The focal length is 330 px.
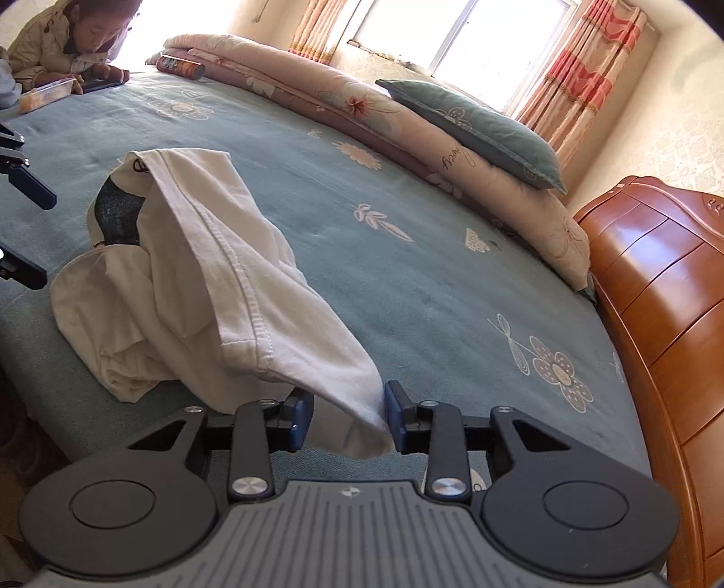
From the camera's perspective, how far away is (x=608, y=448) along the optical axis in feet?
1.23

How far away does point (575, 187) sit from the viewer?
1.96m

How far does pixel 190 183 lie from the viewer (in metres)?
0.17

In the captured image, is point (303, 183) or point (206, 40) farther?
point (206, 40)

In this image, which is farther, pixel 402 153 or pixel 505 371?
pixel 402 153

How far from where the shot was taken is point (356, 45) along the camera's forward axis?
2066 millimetres

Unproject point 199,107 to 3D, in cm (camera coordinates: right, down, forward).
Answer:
(-37.3, -50.1, 66.0)

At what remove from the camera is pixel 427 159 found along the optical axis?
0.91m

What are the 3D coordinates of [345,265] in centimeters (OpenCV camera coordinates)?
(-0.7, -5.6, 41.6)

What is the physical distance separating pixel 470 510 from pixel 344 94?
110.7 cm

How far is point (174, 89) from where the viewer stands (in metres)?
0.71

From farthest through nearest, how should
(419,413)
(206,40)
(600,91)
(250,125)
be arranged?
(600,91) > (206,40) > (250,125) > (419,413)

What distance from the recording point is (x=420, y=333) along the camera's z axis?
381 millimetres

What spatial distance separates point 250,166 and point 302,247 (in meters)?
0.23

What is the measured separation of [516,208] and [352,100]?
60.0 centimetres

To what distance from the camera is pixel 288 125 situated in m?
0.80

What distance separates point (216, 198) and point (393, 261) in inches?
13.04

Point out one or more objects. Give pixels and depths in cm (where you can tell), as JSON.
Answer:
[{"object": "cloth", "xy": [254, 289], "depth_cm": 14.1}, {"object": "person", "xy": [68, 40]}, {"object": "tray", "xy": [45, 92]}, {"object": "can", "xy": [180, 66], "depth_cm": 84.7}]
